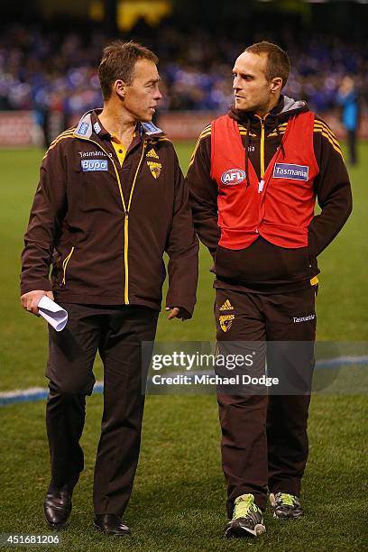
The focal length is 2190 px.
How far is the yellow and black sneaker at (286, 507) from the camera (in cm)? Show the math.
Edges: (270, 505), (301, 505)
Real span parallel to the image plane ≈ 14.2 cm
Span in the image = 301 - 270 = 31 px
Depth = focal length · real span / span in the image = 2190 · 14.2 / 31 = 1003.2 cm
